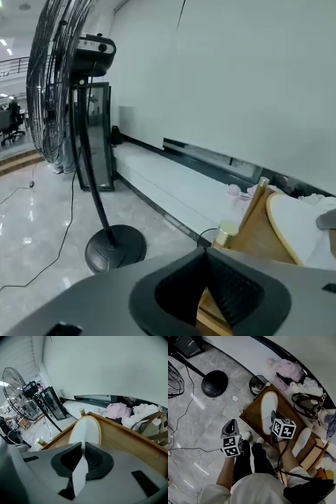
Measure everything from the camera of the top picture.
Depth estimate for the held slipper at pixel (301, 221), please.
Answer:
137 mm
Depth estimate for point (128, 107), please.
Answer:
1468 mm
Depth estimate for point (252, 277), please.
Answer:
46 mm
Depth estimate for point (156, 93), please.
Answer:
1080 mm
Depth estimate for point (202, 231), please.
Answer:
777 mm
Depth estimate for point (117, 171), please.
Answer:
1617 mm
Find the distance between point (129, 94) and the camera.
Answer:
1414 mm
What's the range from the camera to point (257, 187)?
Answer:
281 mm
